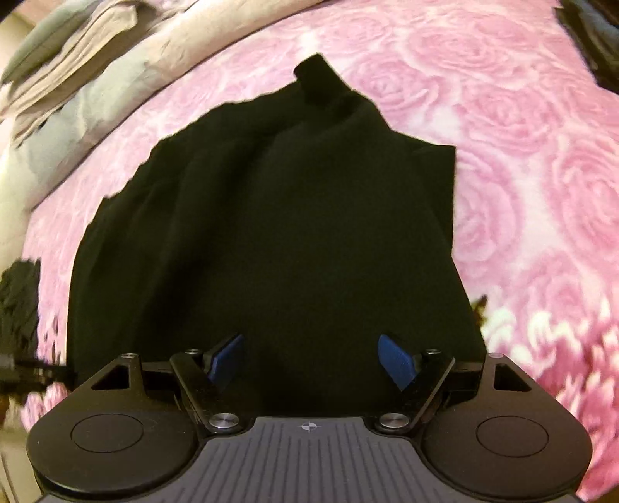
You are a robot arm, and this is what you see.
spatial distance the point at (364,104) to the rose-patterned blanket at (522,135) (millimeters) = 159
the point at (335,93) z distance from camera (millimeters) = 210
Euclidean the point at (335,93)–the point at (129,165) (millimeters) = 422
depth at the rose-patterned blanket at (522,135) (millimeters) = 191
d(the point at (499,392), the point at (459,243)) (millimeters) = 161
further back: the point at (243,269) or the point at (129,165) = point at (129,165)
